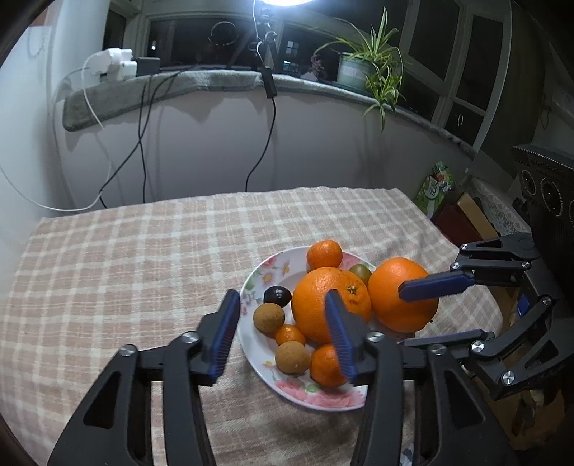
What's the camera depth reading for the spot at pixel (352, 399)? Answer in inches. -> 5.3 inches
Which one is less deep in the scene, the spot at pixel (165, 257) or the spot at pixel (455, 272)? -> The spot at pixel (455, 272)
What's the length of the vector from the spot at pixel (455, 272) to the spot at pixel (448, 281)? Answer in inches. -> 0.4 inches
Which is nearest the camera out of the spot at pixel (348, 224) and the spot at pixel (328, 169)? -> The spot at pixel (348, 224)
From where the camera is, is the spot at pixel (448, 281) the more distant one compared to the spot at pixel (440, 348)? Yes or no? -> Yes
